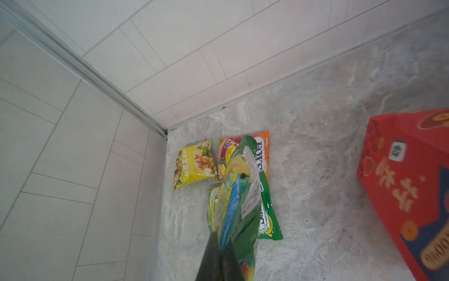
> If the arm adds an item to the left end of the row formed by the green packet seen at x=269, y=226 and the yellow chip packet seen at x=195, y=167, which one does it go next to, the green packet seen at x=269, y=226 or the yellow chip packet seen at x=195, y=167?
The yellow chip packet.
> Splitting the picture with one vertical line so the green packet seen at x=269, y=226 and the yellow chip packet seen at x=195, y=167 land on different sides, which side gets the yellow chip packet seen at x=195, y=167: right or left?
Left.
